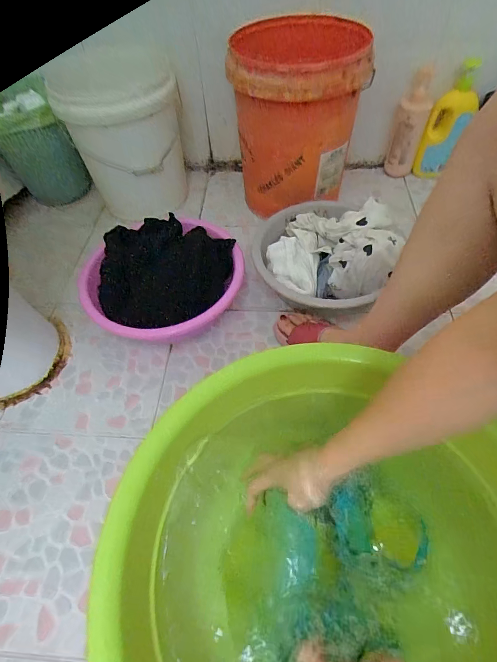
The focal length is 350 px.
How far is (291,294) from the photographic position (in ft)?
2.19

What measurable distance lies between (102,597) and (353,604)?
25.9 cm

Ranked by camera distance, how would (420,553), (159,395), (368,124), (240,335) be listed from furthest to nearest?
(368,124) → (240,335) → (159,395) → (420,553)

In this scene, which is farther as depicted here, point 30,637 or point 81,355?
point 81,355

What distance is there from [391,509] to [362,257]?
409 millimetres

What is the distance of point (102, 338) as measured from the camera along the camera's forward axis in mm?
750

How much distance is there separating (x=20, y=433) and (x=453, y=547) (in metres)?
0.69

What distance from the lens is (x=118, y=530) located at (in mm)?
394

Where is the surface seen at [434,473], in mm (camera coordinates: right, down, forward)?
(234, 180, 444)

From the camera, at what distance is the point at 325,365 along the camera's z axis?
0.49 m

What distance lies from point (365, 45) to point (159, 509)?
0.88 m

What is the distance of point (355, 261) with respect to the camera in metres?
0.65

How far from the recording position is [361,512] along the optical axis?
425mm

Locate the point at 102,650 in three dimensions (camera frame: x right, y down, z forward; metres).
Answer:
(-0.137, 0.300, 0.331)

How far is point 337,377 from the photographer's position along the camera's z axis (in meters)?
0.50

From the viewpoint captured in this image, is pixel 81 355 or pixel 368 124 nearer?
pixel 81 355

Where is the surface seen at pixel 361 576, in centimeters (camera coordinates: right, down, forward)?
(12.5, 27.2, 39.0)

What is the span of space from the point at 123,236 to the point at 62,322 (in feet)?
0.79

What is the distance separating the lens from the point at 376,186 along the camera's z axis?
1.04 m

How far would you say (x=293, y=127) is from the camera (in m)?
0.77

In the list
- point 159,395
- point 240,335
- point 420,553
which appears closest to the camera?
point 420,553

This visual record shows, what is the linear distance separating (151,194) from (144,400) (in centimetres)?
51.6
